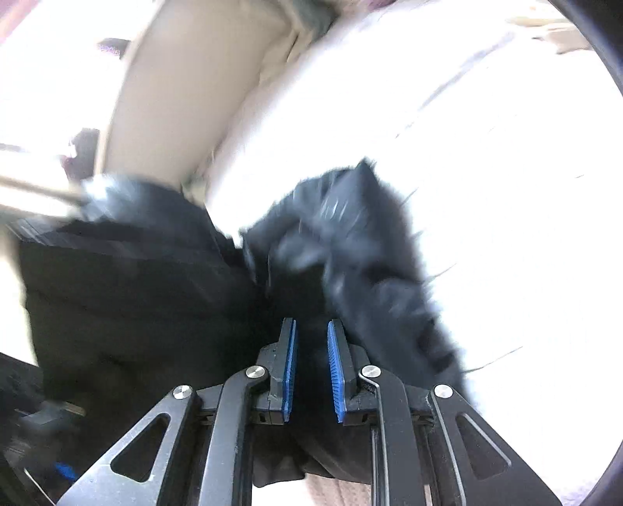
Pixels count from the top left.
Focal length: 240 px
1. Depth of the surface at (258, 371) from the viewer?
about 3.1 in
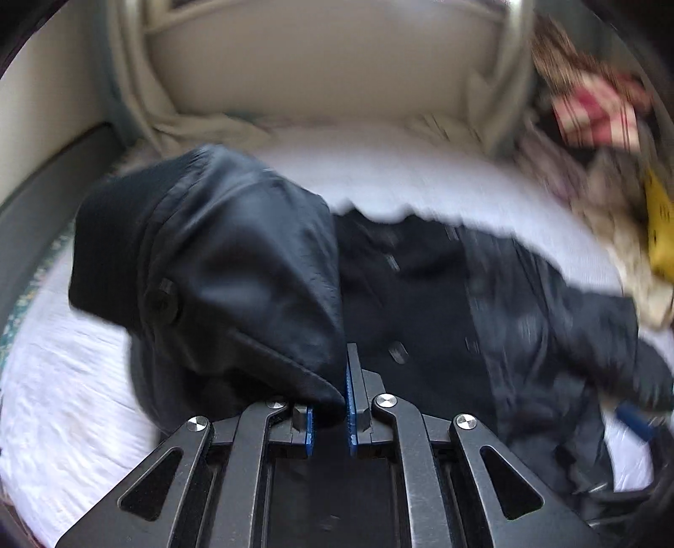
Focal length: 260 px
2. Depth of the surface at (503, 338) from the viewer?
about 9.5 in
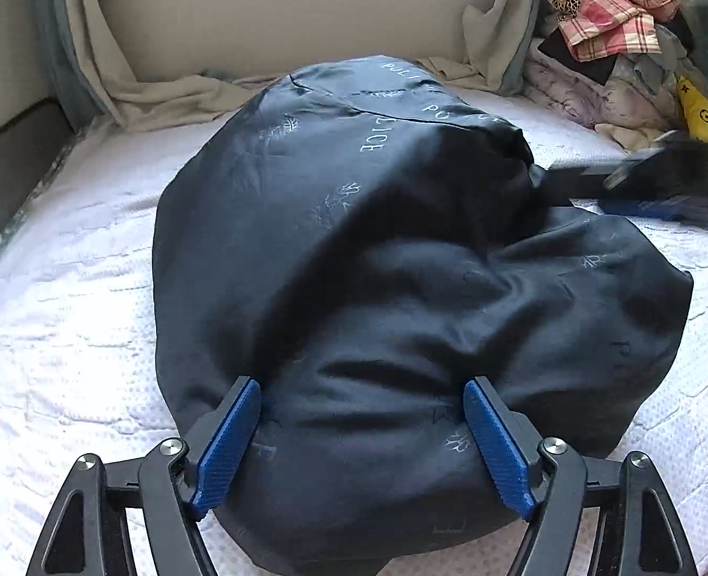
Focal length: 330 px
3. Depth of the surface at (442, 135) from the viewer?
about 5.2 in
